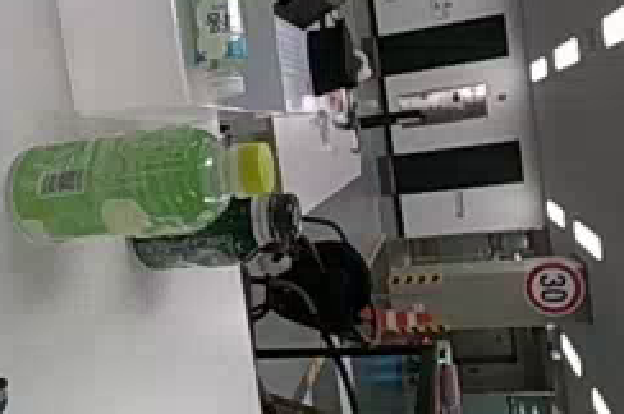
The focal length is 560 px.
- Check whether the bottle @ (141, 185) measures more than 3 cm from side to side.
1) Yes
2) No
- 1)
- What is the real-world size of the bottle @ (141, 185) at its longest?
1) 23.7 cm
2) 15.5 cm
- 2)
